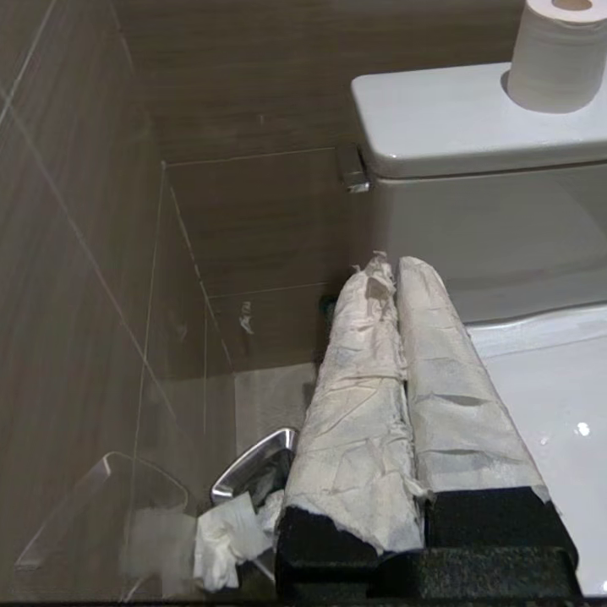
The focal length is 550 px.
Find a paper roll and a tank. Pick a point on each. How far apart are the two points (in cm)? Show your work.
Paper roll: pixel (561, 52), depth: about 53.4 cm
Tank: pixel (549, 202), depth: about 62.2 cm
Gap across the image: about 13.1 cm
Depth gap = 62.2 - 53.4 = 8.8 cm
Distance = sqrt(gap across the image^2 + depth gap^2) = sqrt(13.1^2 + 8.8^2) = 15.8 cm
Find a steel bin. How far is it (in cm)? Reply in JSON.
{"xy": [253, 462], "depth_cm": 83.3}
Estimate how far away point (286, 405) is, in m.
1.216
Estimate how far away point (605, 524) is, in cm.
60.3
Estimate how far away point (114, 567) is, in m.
0.460
